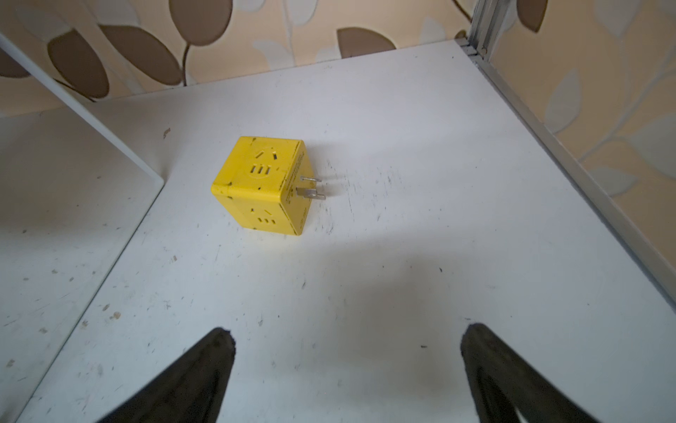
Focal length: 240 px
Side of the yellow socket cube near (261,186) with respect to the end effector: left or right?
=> Left.
